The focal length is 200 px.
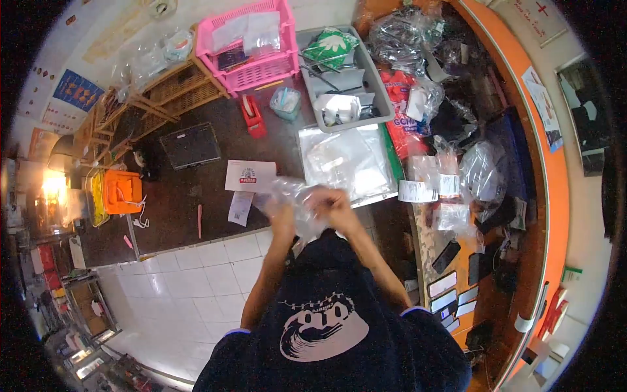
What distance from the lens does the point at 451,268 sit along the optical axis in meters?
0.737

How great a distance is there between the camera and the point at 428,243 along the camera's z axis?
0.744 m

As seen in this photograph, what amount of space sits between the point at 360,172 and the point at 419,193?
0.818ft

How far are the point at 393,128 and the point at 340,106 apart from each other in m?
0.224

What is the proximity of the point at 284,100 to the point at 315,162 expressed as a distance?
0.828 feet

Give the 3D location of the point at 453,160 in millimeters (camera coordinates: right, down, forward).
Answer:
(538, -128, 624)

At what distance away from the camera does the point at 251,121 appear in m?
0.669

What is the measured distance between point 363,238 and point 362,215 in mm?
1113

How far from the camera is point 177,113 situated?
2.286 ft

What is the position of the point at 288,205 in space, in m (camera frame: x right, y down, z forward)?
(-0.052, 0.026, 0.417)

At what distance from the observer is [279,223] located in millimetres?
423

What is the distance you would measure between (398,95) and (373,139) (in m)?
0.242

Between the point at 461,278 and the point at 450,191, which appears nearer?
the point at 450,191

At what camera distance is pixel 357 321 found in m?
0.236

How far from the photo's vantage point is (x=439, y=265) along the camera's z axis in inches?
28.95

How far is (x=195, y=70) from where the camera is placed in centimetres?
56.4

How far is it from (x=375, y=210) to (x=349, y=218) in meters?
1.140

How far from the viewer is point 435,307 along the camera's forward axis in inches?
28.92

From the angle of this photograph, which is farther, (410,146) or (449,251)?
(449,251)

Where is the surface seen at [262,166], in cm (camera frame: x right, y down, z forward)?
(-17.2, -9.3, 66.2)
